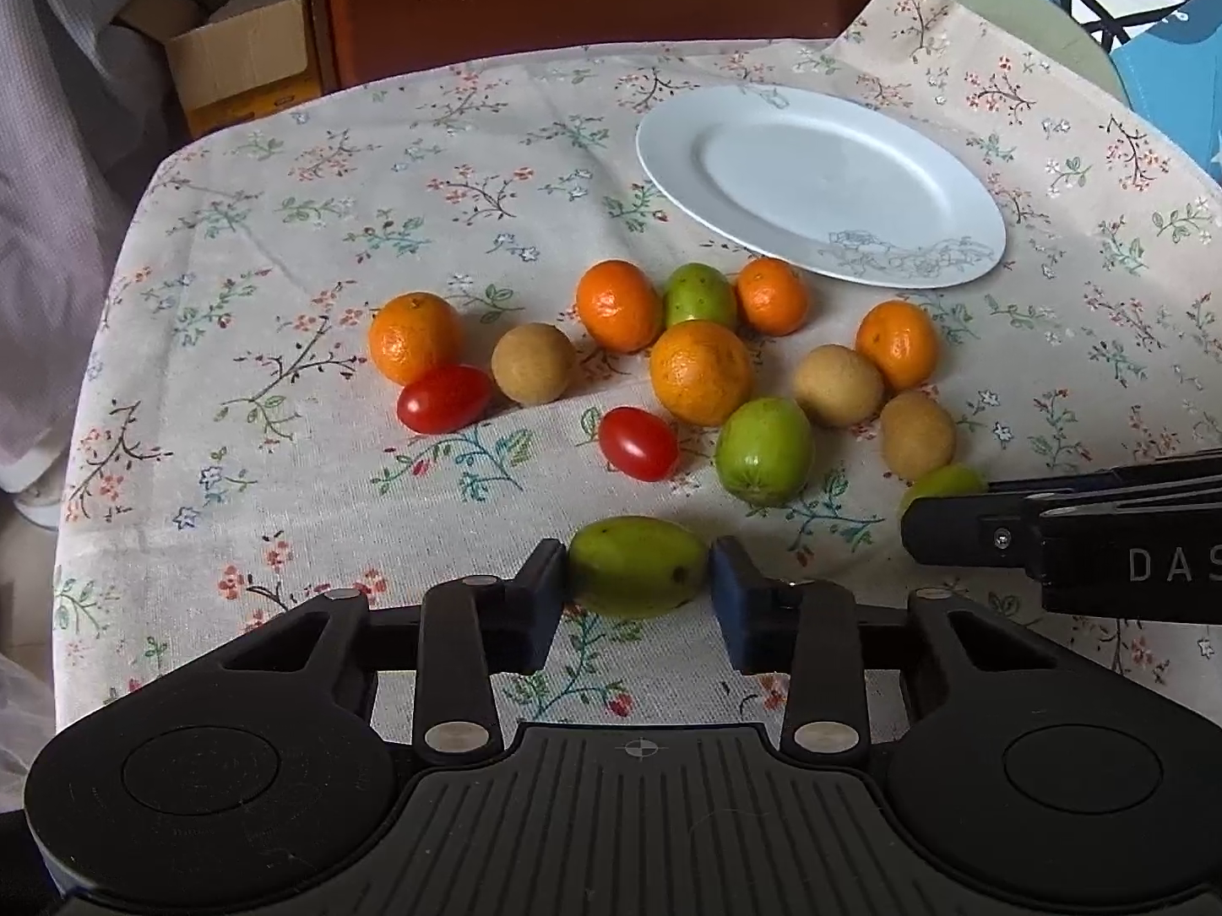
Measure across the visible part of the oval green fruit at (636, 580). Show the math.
Real span ~ 2.6 cm
Edges: (635, 619), (640, 516)
Apparent span = sqrt((640 - 635)**2 + (619 - 516)**2) = 103 px
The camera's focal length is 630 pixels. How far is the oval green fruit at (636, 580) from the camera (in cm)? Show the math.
Depth = focal length * real span / apparent span = 630 * 2.6 / 103 = 15.9 cm
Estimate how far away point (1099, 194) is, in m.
0.324
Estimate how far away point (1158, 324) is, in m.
0.277
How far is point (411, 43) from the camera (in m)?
0.341
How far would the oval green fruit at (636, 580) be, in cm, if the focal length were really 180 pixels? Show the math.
Depth = focal length * real span / apparent span = 180 * 2.6 / 103 = 4.5 cm
